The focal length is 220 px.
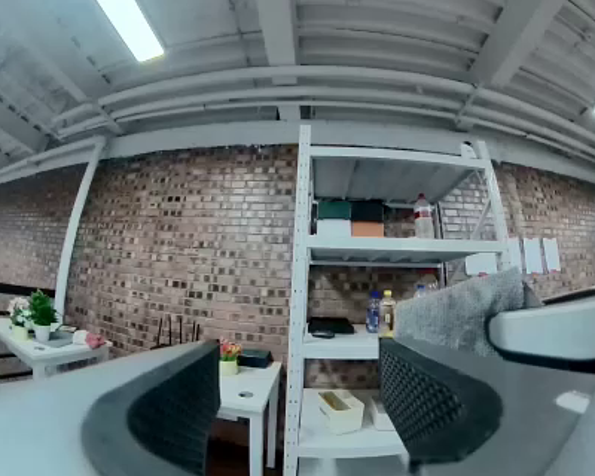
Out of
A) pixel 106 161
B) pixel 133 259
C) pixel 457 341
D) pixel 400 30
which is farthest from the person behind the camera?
pixel 106 161

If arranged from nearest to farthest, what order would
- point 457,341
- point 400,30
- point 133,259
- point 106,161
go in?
1. point 457,341
2. point 400,30
3. point 133,259
4. point 106,161

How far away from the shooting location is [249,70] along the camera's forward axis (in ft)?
4.158

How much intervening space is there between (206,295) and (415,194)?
62.69 inches

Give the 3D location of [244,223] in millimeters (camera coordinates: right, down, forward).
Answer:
(-382, -102, 1600)

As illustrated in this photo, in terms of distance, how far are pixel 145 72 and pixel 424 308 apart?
2600 millimetres

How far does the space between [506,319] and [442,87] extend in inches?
69.17

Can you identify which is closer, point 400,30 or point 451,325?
point 451,325

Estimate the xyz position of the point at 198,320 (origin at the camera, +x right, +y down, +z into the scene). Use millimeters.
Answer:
(-687, 574, 1451)

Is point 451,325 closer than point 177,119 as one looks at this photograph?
Yes

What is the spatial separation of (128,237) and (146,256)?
281 millimetres

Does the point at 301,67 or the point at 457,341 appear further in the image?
the point at 301,67

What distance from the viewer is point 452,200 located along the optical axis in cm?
155.0

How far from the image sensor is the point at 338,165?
110.7 cm

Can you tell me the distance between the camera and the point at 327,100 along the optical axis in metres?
1.513

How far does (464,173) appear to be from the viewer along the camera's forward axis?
40.49 inches

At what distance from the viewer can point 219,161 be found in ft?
5.754

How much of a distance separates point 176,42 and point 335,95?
1369 millimetres

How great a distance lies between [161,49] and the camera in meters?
0.896

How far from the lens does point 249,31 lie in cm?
130.1

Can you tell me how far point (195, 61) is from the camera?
153.9 cm

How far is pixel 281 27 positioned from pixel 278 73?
0.983ft

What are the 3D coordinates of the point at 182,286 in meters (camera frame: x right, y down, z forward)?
(-0.834, 0.352, 1.521)
